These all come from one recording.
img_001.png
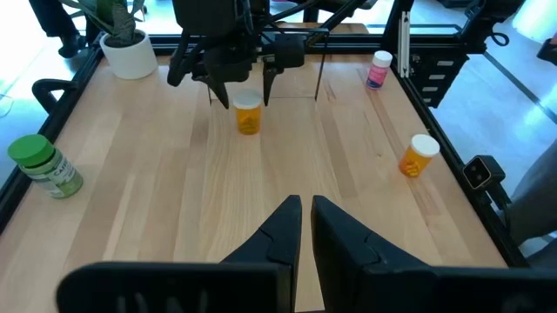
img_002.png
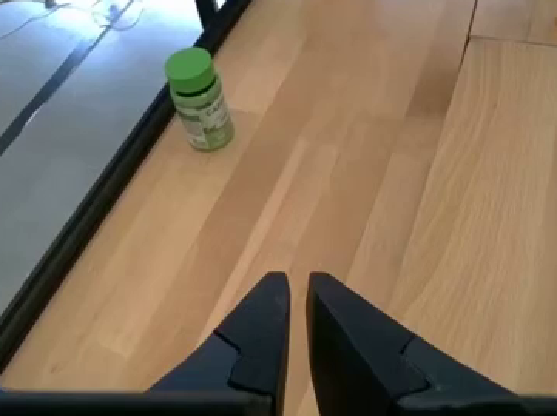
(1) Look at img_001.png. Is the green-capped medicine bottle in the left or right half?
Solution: left
